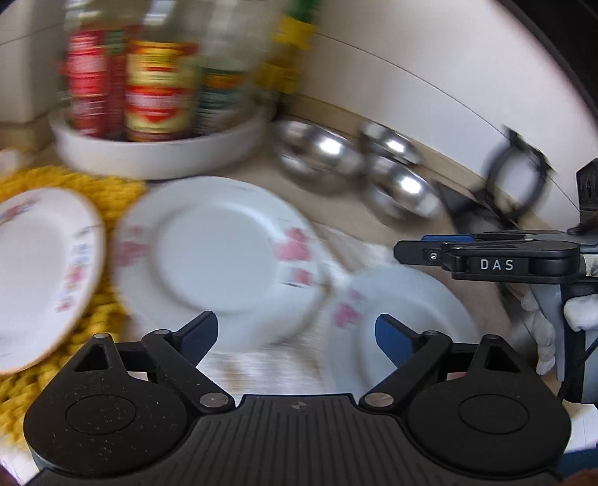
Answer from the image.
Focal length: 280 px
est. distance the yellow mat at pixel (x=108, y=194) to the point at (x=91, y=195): 1.9 centimeters
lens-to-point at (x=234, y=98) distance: 25.0 centimeters
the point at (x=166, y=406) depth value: 5.2 centimeters
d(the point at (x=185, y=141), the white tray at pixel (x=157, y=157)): 3.0 centimeters
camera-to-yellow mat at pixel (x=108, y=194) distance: 21.2 centimeters
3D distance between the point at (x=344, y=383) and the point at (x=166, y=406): 16.3 centimeters
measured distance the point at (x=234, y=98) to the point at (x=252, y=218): 12.8 centimeters
